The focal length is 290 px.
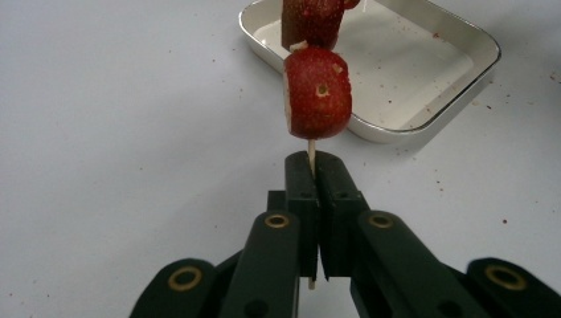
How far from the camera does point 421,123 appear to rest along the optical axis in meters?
0.179

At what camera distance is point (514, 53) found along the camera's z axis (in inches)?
9.33

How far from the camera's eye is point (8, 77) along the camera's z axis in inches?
6.96

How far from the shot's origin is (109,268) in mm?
121

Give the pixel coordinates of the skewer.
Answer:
(311,149)

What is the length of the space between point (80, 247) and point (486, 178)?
8.28 inches

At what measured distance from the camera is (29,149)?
15.0cm

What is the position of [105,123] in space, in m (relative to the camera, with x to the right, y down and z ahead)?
(-0.100, -0.020, 0.163)

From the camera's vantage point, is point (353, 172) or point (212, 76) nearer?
point (353, 172)

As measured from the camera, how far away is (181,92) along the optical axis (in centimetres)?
18.1

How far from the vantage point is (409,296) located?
0.158ft

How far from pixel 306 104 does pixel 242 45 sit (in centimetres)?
15.4

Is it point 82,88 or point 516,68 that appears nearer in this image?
point 82,88

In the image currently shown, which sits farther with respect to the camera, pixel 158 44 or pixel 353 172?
pixel 158 44

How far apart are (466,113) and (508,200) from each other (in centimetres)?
6.4

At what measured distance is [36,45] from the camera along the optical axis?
7.68 inches

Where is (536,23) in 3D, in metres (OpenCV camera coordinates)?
(0.240, -0.127, 0.268)

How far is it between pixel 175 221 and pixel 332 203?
0.088 m
